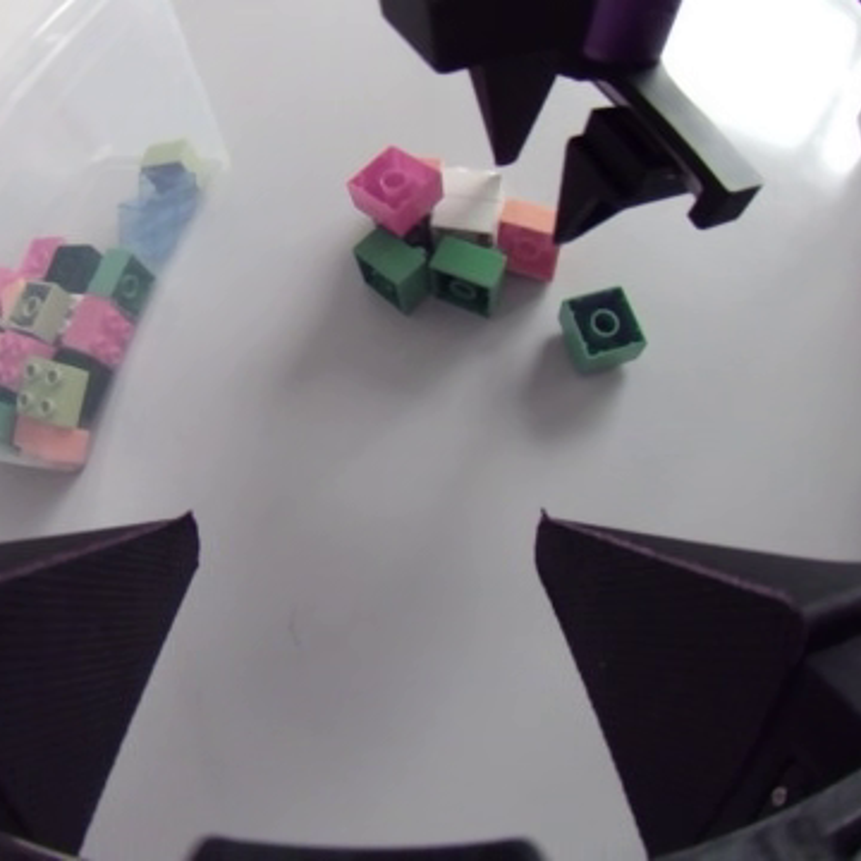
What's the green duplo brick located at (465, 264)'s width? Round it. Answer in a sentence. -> A grasp on the green duplo brick located at (465, 264) requires a jaw opening of about 3cm.
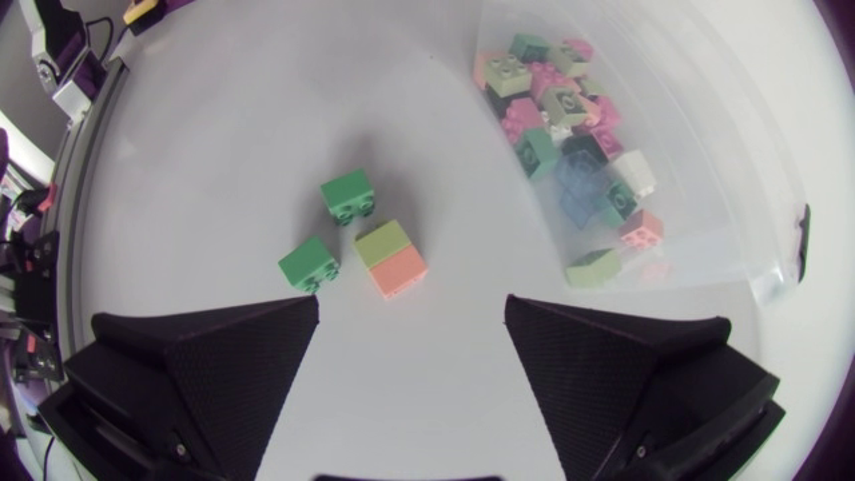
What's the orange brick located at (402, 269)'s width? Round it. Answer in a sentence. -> A grasp on the orange brick located at (402, 269) requires a jaw opening of about 2cm.
